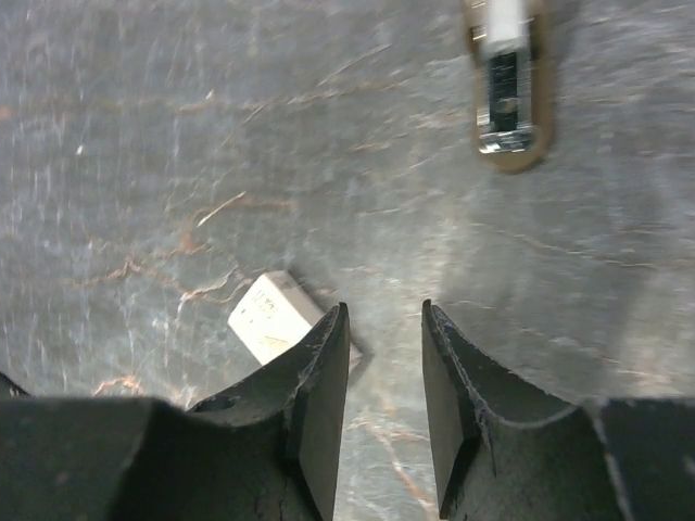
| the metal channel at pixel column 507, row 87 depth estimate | 15.4 centimetres |
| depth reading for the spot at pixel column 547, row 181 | 16.5 centimetres |
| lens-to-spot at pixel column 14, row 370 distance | 32.6 centimetres |
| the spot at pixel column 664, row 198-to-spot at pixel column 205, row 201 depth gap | 9.9 centimetres |
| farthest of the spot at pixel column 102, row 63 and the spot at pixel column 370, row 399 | the spot at pixel column 102, row 63 |
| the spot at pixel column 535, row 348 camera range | 16.6 centimetres |
